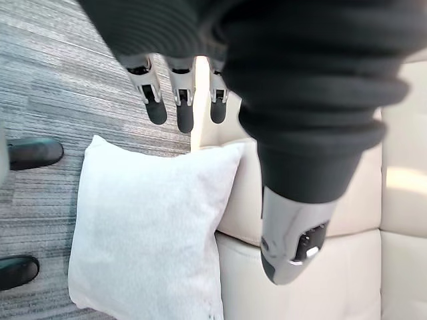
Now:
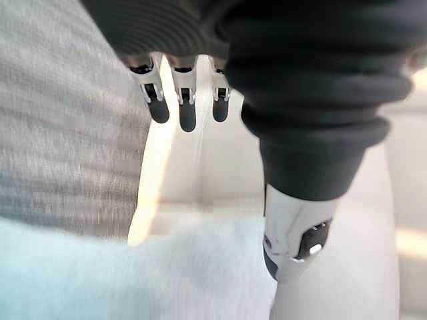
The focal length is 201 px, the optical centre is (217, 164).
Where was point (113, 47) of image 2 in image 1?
on the gripper
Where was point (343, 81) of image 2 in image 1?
on the gripper
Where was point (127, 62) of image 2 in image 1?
on the gripper
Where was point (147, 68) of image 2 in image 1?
on the gripper
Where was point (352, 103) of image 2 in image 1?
on the gripper
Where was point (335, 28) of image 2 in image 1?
on the gripper
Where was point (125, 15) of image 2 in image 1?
on the gripper
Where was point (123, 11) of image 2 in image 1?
on the gripper
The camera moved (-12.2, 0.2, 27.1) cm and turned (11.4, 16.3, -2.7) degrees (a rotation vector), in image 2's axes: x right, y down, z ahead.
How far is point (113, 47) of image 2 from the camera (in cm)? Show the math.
Match in image 1: it moves with the camera, so can't triangulate
Estimated depth ~ 8.8 cm
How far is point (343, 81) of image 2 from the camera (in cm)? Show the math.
Match in image 1: it moves with the camera, so can't triangulate
Estimated depth ~ 5.2 cm
